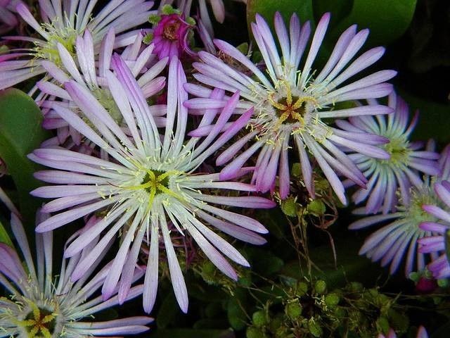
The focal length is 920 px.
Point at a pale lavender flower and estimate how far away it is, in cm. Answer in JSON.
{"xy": [145, 184], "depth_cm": 15.9}
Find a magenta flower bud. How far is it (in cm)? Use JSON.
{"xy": [171, 36], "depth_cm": 15.9}
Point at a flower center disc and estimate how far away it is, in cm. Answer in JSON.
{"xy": [290, 110], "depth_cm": 16.2}
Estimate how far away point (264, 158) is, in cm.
16.1
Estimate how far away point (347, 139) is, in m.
0.164
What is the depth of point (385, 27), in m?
0.176
